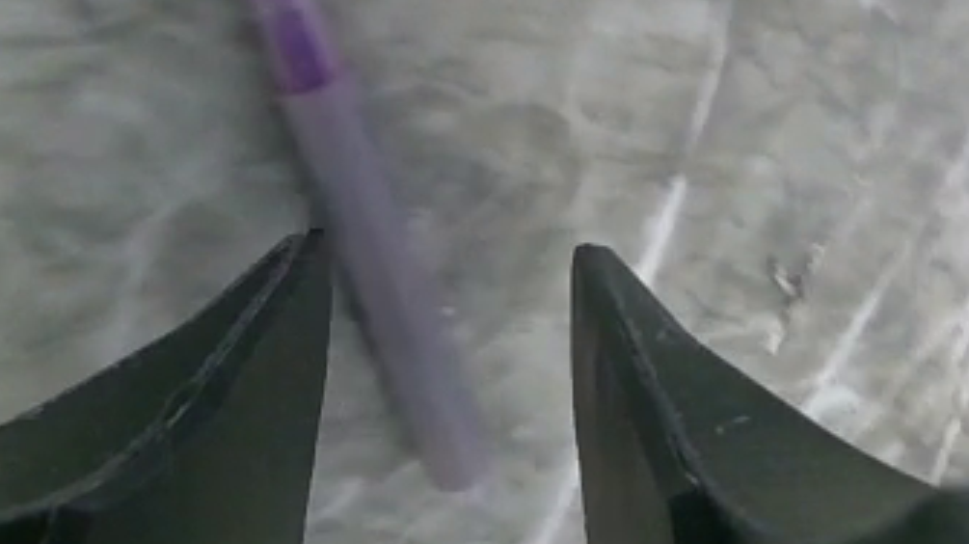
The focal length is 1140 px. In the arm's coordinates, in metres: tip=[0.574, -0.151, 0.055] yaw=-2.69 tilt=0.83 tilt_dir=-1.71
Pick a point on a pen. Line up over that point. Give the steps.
Pen: pixel (400, 311)
Where the gripper would land: (369, 216)
Offset right in the picture ~ 0.006 m
Offset up in the picture ~ -0.016 m
Picture right, in the arm's axes = (cos(yaw), sin(yaw)) = (cos(-2.69), sin(-2.69)) = (-0.900, -0.436)
Picture up, in the arm's axes = (-sin(yaw), cos(yaw)) = (0.436, -0.900)
Move = offset right * picture right + offset up * picture up = 0.006 * (-0.900, -0.436) + (-0.016) * (0.436, -0.900) = (-0.012, 0.012) m
Goal = tip + move = (0.574, -0.151) + (-0.012, 0.012) = (0.562, -0.139) m
Length of the move = sqrt((-0.012)**2 + 0.012**2) = 0.017 m
Lined up to begin with (within 0.02 m)? 0.017 < 0.02, so yes
